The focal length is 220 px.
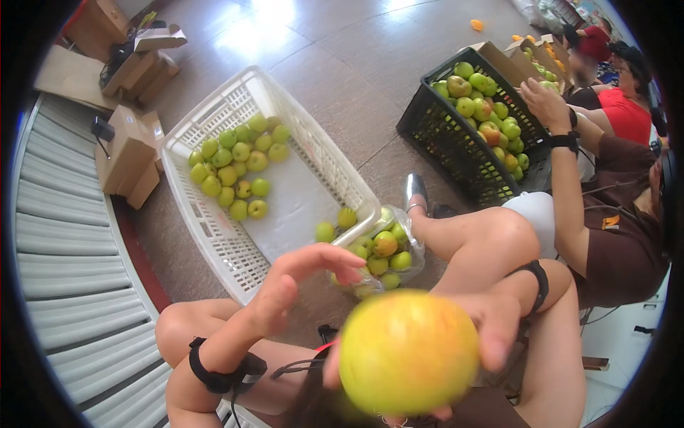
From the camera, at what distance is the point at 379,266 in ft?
1.95

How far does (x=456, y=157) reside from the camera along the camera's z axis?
0.61 meters

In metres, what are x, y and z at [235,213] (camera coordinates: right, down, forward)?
(-0.353, 0.024, 0.644)

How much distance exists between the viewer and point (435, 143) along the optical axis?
2.136 ft

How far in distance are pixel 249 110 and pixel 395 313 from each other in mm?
729

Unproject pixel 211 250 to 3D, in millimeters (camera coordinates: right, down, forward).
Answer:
(-302, 99, 422)

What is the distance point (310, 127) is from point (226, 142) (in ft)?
1.04

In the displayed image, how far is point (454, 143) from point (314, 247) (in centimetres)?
56.9

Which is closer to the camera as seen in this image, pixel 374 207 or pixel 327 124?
pixel 374 207

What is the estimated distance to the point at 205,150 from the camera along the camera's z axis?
0.55m

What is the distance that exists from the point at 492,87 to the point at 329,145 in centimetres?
57.6

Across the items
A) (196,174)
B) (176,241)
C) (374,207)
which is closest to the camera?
(374,207)

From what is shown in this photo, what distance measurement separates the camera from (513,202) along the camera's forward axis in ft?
1.15

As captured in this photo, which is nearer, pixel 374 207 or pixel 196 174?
pixel 374 207

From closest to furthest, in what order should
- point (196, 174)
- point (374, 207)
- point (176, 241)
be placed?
point (374, 207), point (196, 174), point (176, 241)

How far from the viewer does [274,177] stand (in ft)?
2.25

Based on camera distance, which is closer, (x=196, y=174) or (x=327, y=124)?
(x=196, y=174)

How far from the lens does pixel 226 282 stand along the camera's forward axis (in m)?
0.40

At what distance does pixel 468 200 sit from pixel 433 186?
14.5cm

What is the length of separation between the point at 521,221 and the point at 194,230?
23.76 inches

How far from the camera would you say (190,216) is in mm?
421

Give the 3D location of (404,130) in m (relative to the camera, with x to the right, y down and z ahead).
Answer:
(0.212, -0.265, 0.718)

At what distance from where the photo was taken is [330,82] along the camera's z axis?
76.8cm
